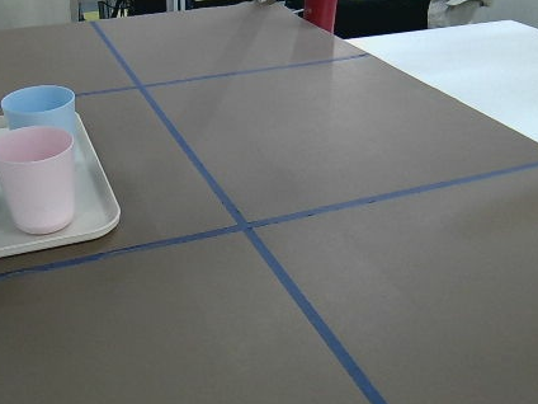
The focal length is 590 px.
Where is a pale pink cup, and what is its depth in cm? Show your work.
Position in the image: (36, 149)
Edge pixels: (30, 126), (33, 233)
Apparent size = √((33 − 30)² + (233 − 126)²) = 107 px
Actual size ≈ 10.1 cm
Depth = focal length × actual size ÷ apparent size = 590 × 10.1 ÷ 107 = 55.7 cm
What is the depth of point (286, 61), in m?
0.961
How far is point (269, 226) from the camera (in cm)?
56.6
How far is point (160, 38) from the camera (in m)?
1.081
